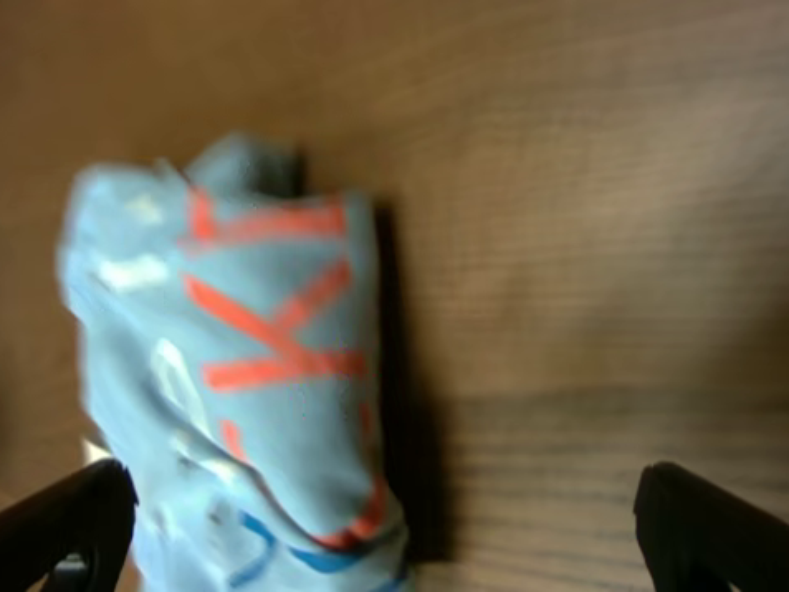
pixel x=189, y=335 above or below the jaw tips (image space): above
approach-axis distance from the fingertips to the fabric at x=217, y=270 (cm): 8.9
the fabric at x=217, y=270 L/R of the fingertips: left
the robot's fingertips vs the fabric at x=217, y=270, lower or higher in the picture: lower
